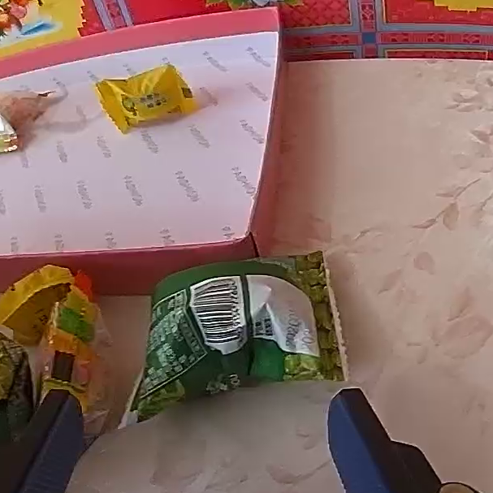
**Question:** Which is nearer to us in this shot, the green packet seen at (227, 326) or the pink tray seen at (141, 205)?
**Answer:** green packet

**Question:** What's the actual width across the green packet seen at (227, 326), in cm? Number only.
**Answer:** 4

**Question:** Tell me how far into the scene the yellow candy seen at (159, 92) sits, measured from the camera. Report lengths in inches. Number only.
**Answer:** 9

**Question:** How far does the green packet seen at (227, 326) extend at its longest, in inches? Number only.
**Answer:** 2

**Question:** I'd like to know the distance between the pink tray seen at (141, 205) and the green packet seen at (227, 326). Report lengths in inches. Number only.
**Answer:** 4

